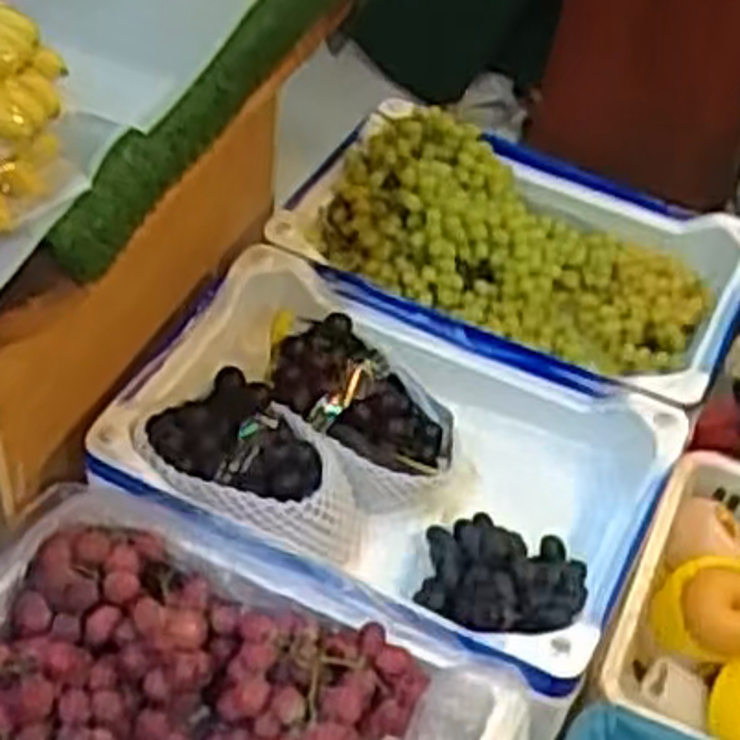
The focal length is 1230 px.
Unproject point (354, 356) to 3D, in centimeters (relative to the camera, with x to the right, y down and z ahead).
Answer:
(-1.8, -1.6, 136.9)

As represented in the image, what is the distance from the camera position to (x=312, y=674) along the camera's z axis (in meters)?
1.123

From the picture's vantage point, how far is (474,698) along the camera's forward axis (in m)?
1.108

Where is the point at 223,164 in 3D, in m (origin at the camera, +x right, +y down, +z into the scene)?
(-0.181, -0.253, 1.505)

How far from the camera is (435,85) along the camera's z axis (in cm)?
238.3

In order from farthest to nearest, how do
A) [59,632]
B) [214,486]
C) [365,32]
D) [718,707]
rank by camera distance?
1. [365,32]
2. [718,707]
3. [214,486]
4. [59,632]

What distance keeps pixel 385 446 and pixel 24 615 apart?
0.411m

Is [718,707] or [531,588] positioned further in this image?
[718,707]

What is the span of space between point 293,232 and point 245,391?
219 millimetres

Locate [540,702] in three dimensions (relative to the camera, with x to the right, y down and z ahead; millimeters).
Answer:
(152, 297, 1127)

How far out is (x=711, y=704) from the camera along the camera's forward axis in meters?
1.385

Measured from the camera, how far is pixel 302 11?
44.62 inches

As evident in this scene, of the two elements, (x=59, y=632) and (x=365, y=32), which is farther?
(x=365, y=32)

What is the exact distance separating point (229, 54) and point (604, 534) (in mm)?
663

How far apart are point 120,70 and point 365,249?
0.532 m

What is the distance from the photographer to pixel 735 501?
1.492 m

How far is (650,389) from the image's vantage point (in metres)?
1.383

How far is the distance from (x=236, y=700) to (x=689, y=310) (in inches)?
29.46

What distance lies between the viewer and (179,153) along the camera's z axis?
3.355 ft

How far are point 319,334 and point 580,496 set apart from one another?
0.338 meters

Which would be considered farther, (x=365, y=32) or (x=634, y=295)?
(x=365, y=32)

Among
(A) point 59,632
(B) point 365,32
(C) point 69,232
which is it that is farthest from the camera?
(B) point 365,32

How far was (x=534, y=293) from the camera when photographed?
1531mm
